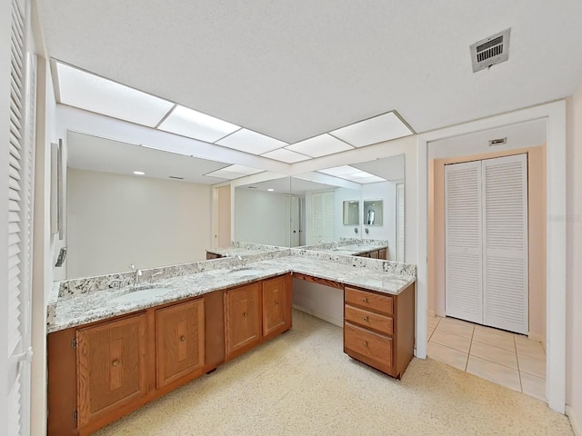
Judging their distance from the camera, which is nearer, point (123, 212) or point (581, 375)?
point (581, 375)

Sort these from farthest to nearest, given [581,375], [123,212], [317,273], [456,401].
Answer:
1. [317,273]
2. [123,212]
3. [456,401]
4. [581,375]

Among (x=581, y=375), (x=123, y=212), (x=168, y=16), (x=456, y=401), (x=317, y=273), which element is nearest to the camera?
(x=168, y=16)

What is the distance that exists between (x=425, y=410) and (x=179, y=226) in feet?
8.94

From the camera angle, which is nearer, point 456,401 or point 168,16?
point 168,16

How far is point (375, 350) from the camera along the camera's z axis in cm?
207

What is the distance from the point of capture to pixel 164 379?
1.75 metres

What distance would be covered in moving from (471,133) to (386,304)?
179 centimetres

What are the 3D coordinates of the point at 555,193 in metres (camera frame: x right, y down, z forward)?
(1.99, -0.18, 1.73)

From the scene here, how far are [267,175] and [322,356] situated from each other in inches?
97.7

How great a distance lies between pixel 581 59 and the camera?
4.27 feet

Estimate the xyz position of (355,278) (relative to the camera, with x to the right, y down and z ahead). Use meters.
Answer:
(0.66, 0.62, 2.38)

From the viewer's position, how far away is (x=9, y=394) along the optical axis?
29.3 inches

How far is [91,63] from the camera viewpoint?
4.41 ft

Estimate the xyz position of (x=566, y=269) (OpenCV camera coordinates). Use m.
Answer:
(2.03, 0.38, 1.69)

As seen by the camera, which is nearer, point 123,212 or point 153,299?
point 153,299

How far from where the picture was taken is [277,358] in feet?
7.66

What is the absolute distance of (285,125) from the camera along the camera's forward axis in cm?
226

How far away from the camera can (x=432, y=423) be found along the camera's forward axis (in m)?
1.60

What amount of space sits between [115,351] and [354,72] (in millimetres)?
2391

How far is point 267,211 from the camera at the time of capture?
365 cm

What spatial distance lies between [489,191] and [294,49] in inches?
124

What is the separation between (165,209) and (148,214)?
168 millimetres
